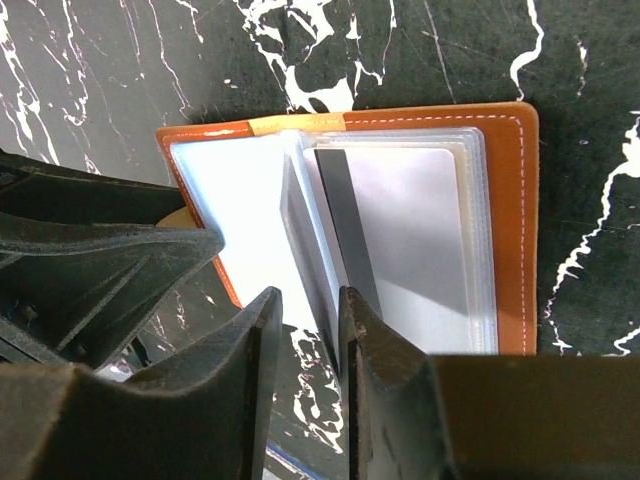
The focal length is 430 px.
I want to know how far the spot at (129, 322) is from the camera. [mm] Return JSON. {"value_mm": 186}
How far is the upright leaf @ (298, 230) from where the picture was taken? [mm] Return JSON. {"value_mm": 157}
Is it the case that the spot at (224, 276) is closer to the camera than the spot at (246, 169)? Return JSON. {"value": false}
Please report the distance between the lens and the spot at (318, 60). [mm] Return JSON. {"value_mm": 139}
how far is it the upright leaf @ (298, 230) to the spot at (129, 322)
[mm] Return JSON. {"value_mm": 88}
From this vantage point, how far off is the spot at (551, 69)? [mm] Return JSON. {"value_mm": 102}
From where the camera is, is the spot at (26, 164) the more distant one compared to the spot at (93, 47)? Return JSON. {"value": false}
